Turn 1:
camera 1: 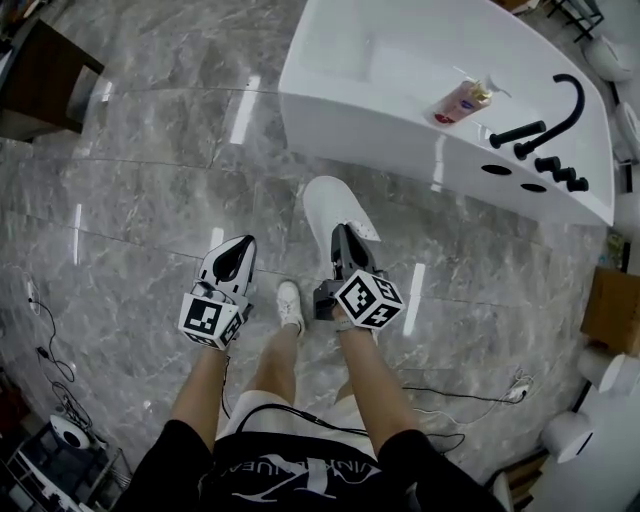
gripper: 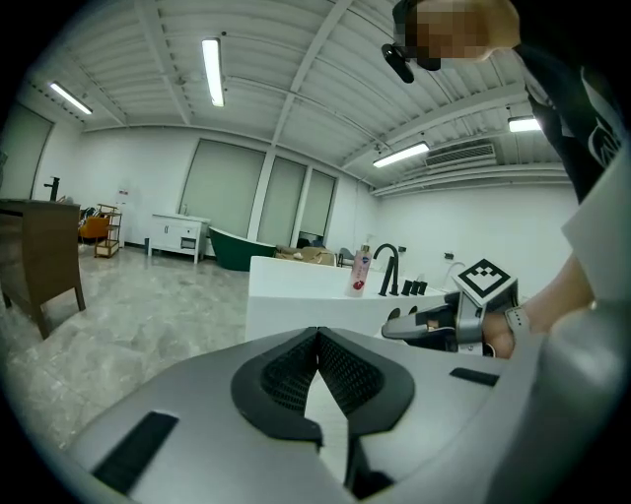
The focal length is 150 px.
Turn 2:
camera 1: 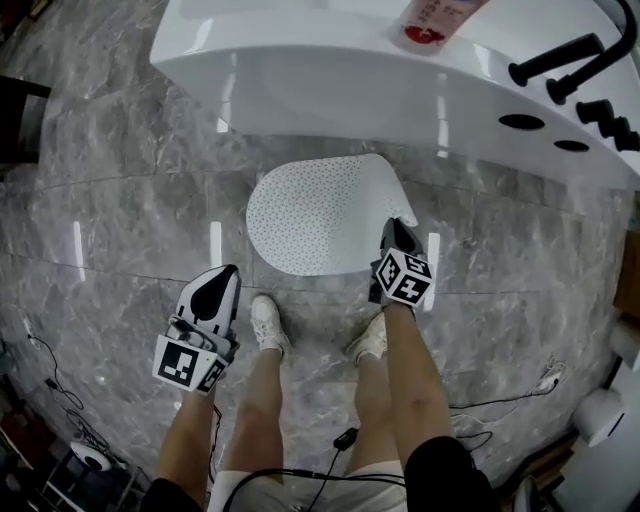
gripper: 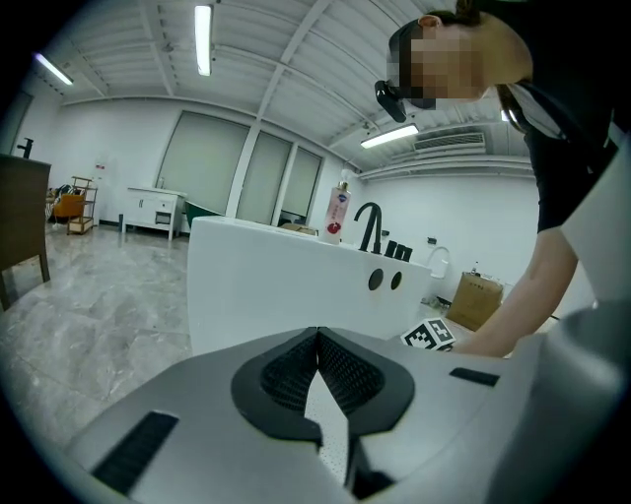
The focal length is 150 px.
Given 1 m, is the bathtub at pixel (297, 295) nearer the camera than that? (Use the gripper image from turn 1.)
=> Yes
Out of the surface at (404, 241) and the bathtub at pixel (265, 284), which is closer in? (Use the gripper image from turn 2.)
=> The bathtub at pixel (265, 284)
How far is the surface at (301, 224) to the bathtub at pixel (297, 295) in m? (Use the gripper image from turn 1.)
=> ~3.2 m
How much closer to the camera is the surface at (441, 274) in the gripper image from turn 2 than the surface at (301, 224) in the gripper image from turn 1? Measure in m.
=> 1.5 m
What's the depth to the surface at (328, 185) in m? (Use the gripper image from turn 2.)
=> ~3.7 m
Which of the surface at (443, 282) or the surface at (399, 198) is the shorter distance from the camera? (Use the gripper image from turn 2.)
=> The surface at (443, 282)
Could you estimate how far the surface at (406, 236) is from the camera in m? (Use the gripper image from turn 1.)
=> ~3.3 m
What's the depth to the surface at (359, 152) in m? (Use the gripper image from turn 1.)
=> ~2.7 m
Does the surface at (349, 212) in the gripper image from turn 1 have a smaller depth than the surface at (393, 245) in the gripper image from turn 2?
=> No
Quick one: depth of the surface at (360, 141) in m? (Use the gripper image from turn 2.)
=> ~2.8 m
